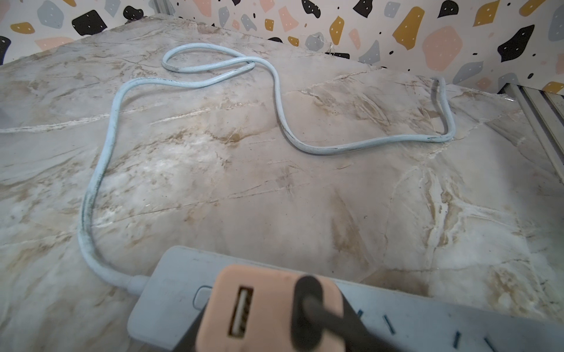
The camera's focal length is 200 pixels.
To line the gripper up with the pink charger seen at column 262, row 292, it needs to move 0.5 centimetres left.
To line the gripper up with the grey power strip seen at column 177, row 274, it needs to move 5.5 centimetres left.
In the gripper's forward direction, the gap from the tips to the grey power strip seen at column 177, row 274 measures 1.3 centimetres.
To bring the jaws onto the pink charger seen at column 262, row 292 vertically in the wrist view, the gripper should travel 3.0 centimetres up.
